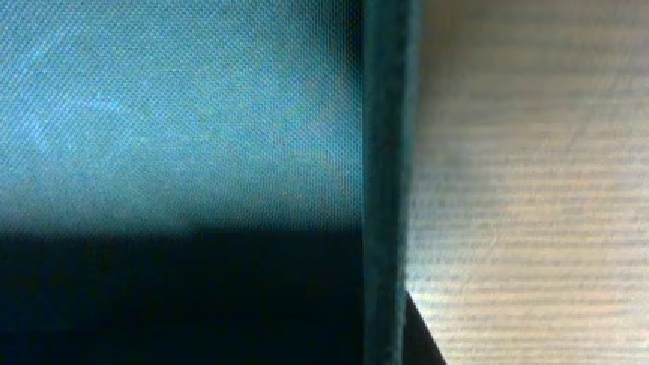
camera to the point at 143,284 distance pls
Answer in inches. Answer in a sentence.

The camera sees the point at 143,284 at a depth of 5.5 in.

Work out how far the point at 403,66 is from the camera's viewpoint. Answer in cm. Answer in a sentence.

From the viewpoint of this photo, the point at 403,66 is 10.3 cm away.

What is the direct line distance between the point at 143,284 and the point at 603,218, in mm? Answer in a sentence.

The actual distance between the point at 143,284 and the point at 603,218 is close to 126 mm.

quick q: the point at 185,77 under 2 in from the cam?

no

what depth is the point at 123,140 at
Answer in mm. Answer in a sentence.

The range from the camera to the point at 123,140 is 116 mm.

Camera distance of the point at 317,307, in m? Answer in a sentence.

In camera coordinates, the point at 317,307 has a depth of 0.141 m.

